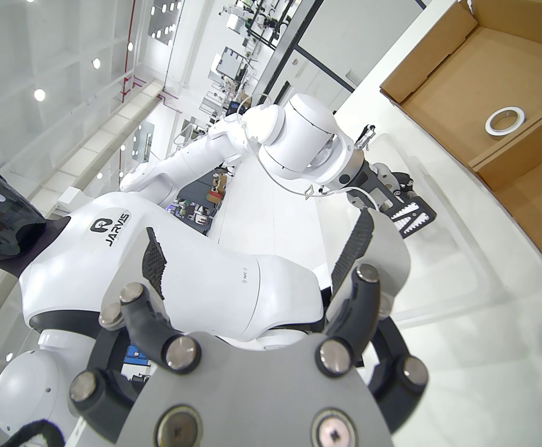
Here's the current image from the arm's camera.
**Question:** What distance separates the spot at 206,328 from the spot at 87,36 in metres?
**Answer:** 5.87

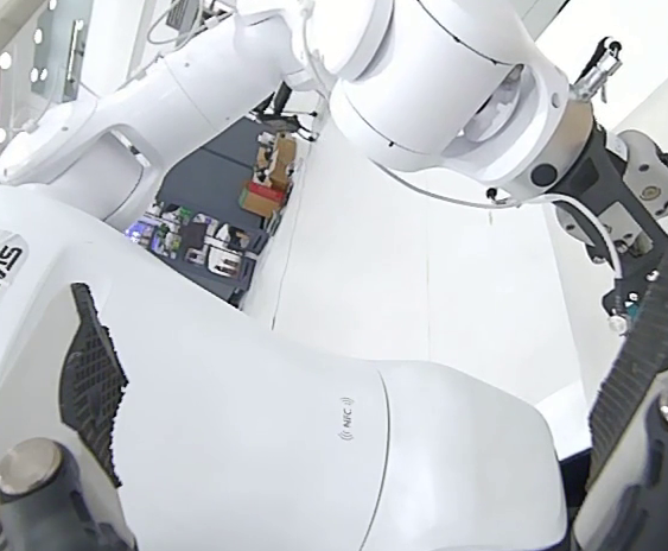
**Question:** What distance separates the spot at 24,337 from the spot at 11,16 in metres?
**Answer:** 5.96

